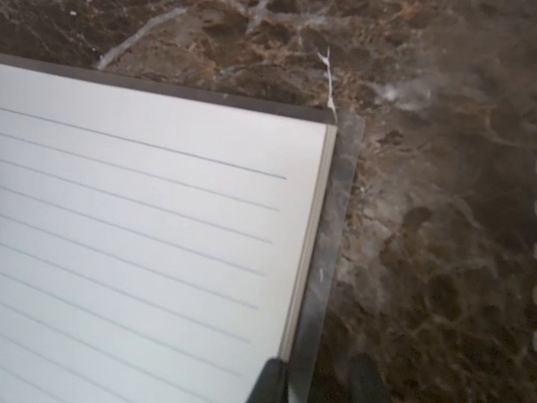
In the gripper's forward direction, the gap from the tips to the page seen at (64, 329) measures two centimetres.
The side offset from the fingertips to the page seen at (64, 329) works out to eight centimetres left.
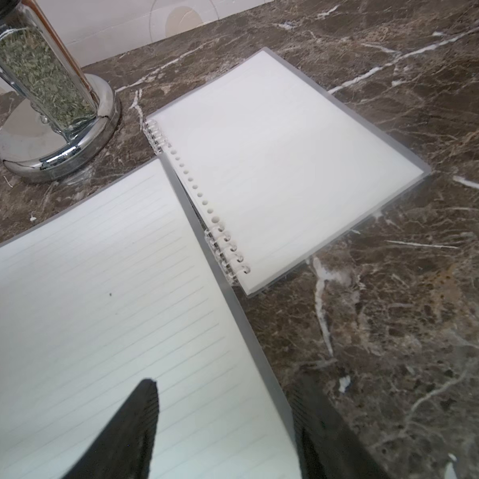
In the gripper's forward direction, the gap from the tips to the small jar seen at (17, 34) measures nineteen centimetres.
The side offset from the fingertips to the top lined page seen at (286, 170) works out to five centimetres right.
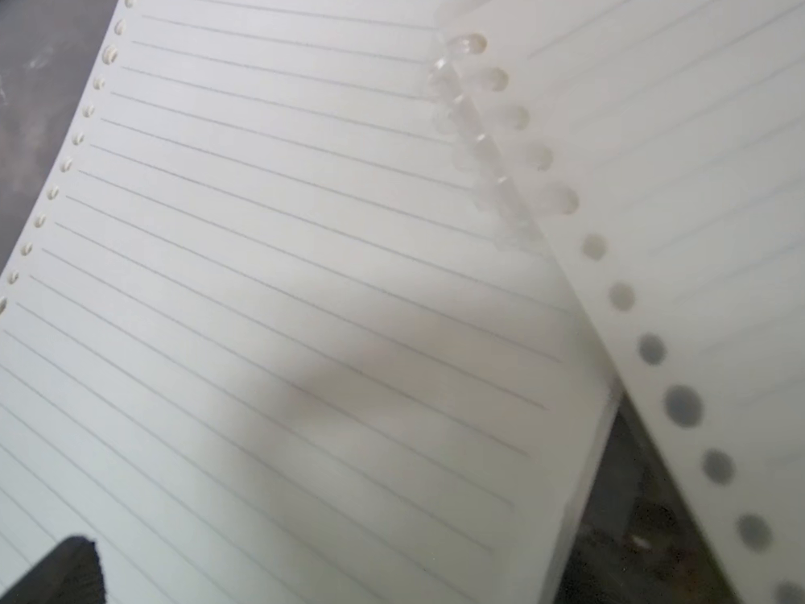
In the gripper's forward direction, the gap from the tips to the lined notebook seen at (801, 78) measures four centimetres.
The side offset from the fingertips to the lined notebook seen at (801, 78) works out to nine centimetres right.
